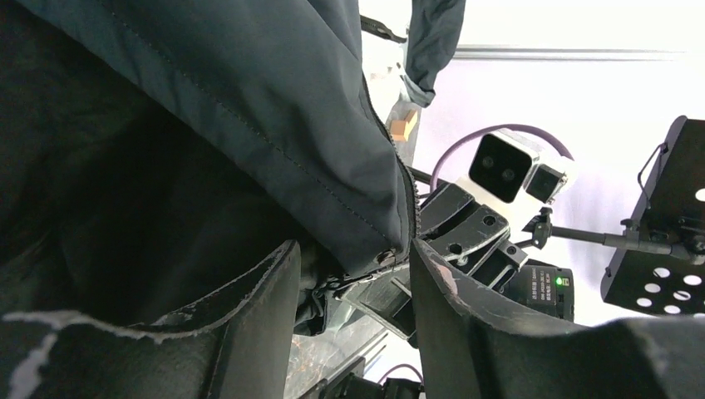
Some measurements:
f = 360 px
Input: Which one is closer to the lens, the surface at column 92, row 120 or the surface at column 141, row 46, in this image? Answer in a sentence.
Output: The surface at column 141, row 46 is closer.
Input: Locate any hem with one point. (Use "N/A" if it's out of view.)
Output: column 366, row 249
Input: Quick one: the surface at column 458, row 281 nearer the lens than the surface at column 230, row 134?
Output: Yes
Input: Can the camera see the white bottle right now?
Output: No
